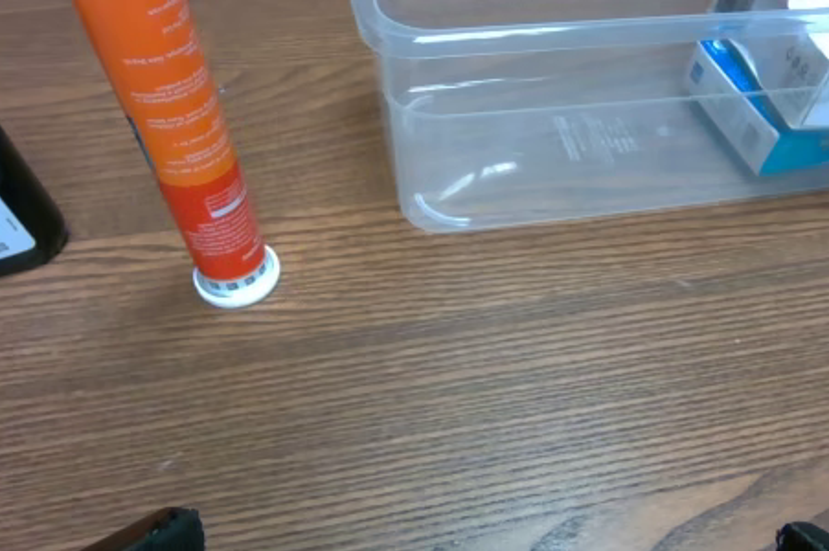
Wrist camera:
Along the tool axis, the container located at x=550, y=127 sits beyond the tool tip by 6.7 inches.
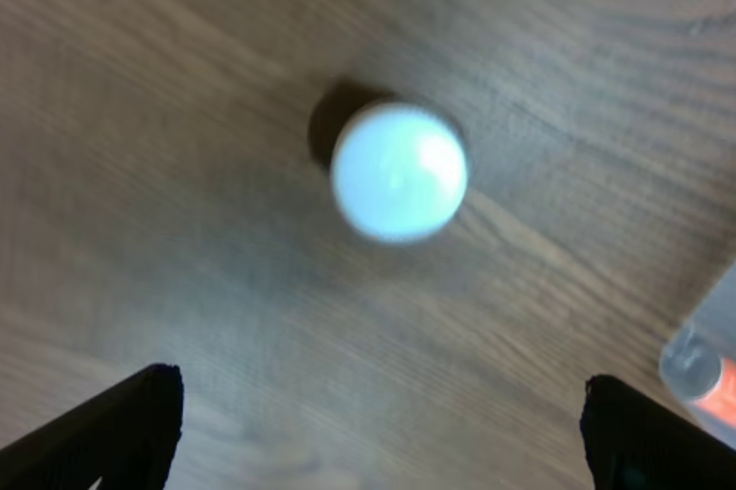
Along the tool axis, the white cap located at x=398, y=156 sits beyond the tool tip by 0.8 inches.
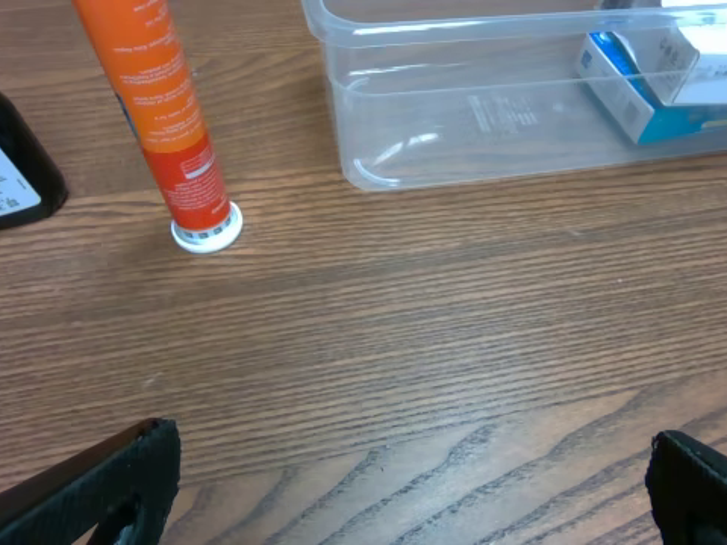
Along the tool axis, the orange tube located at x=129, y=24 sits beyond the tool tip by 4.1 inches.
